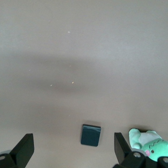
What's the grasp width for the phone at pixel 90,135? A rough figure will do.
about 3in

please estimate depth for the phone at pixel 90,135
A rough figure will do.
about 21in

